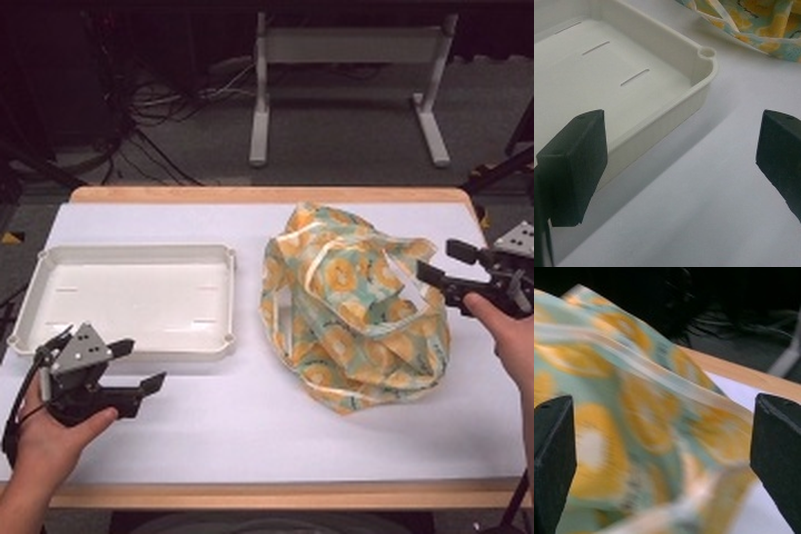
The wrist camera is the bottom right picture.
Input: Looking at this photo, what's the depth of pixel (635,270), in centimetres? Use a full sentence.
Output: Measured from the camera, pixel (635,270) is 157.8 centimetres away.
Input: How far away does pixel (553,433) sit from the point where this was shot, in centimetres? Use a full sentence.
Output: From the lens, pixel (553,433) is about 7.7 centimetres away.
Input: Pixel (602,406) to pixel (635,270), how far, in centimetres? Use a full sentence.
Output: The actual distance between pixel (602,406) and pixel (635,270) is close to 153.8 centimetres.
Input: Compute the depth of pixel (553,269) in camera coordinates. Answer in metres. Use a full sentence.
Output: Pixel (553,269) lies at roughly 1.460 metres from the camera.
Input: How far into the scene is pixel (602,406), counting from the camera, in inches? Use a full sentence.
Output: The camera sees pixel (602,406) at a depth of 6.9 inches.
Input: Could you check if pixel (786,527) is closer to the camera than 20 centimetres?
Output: No.
